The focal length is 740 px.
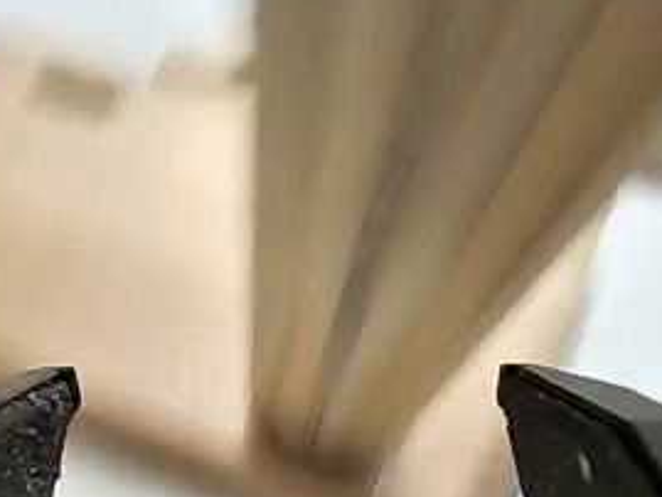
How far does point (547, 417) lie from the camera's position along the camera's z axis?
0.289 ft

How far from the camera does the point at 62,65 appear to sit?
27.4cm

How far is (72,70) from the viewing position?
27.2 centimetres

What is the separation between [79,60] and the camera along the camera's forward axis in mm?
276

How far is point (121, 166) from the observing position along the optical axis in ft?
0.781

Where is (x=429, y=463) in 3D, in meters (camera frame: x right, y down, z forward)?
(0.022, 0.049, 0.166)

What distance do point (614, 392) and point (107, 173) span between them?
18.6 cm

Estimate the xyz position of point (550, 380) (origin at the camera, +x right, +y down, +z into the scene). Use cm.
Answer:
(2.6, 1.6, 8.9)

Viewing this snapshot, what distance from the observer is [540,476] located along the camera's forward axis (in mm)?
90

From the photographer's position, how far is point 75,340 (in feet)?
0.615

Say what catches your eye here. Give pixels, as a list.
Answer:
- leg (490, 15)

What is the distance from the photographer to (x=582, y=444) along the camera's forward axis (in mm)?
79
